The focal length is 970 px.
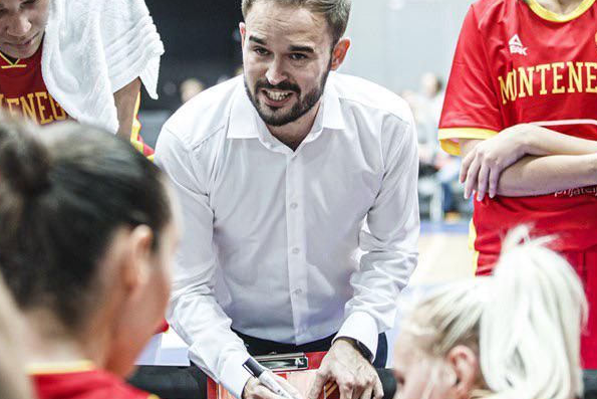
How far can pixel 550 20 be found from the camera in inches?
115

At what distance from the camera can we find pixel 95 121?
9.74ft

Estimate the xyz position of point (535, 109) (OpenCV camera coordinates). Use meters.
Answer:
(0.72, -0.27, 2.89)

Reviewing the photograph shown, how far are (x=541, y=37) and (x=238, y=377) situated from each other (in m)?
1.35

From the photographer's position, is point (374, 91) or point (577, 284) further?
point (374, 91)

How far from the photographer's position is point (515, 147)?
9.06ft

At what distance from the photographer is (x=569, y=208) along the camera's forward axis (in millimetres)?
2846

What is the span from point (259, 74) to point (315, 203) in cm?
45

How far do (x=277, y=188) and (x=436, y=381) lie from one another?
4.28 feet

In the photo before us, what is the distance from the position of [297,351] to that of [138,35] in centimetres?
112

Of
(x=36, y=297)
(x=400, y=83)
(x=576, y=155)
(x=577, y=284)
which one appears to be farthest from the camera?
(x=400, y=83)

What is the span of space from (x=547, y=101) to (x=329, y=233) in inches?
30.5

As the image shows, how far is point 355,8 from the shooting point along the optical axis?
1246cm

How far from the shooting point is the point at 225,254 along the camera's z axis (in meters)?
3.02

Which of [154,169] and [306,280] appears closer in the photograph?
[154,169]

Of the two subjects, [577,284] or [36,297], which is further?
[577,284]

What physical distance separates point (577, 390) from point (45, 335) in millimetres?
882

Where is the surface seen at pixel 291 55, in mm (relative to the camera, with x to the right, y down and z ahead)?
(-20, -407, 2726)

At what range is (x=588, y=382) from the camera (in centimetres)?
242

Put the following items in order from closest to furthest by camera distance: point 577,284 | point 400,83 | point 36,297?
point 36,297, point 577,284, point 400,83

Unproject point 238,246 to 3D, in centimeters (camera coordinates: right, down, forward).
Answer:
(-18, 14, 298)

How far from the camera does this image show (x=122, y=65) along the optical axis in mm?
3059

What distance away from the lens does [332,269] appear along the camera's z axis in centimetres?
302
